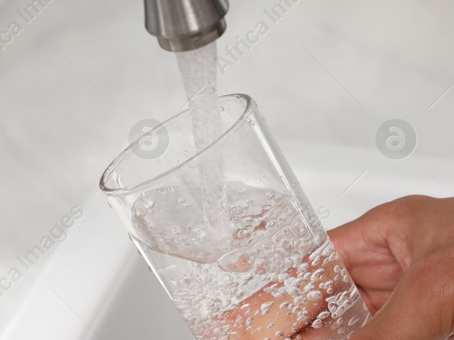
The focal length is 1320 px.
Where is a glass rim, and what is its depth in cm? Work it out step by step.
Position in the image: (179, 164)
Endpoints: (100, 187), (254, 101)
Size in the image = √((254 − 100)² + (187 − 101)²) = 176 px
Real size ≈ 5.7 cm
Distance = focal length × real size ÷ size in the image = 1320 × 5.7 ÷ 176 = 42.8 cm
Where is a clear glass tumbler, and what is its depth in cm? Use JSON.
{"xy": [267, 304], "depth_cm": 42.4}
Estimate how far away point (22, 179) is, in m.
0.692
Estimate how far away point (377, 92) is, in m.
0.777
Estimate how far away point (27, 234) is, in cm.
64.9
